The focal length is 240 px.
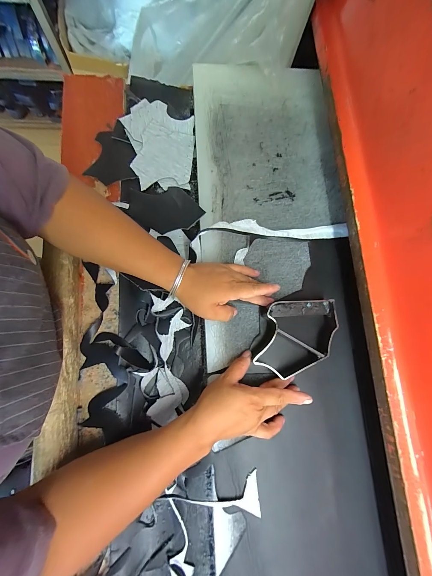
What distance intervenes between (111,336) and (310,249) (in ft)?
1.193

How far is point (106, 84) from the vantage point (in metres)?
0.446

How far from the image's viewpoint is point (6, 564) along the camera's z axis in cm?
19.2

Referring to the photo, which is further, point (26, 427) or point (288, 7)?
point (288, 7)

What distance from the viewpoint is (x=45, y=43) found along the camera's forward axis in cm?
95.3

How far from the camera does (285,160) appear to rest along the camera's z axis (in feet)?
1.444

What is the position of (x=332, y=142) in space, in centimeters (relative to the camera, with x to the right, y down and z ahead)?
(20.1, -25.0, 40.7)

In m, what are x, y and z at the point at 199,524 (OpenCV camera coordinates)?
(-0.024, 0.355, 0.356)

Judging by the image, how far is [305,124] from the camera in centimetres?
45.9

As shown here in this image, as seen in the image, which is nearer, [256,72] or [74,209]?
[74,209]

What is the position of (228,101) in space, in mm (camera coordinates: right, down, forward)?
(23, -350, 445)

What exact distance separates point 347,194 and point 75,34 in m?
1.278

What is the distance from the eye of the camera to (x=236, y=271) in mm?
375

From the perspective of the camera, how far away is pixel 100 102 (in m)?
0.439

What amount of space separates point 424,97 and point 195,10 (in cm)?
58.2

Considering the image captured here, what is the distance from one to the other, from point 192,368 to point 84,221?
27.1 cm

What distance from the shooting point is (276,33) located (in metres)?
0.391

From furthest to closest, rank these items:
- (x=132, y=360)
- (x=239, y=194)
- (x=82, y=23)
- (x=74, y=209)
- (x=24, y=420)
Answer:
(x=82, y=23), (x=239, y=194), (x=132, y=360), (x=74, y=209), (x=24, y=420)

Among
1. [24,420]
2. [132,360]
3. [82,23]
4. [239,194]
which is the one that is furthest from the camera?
[82,23]

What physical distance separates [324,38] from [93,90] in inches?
17.80

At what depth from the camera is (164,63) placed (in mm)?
687

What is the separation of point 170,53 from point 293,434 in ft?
3.162

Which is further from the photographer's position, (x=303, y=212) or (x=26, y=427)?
(x=303, y=212)
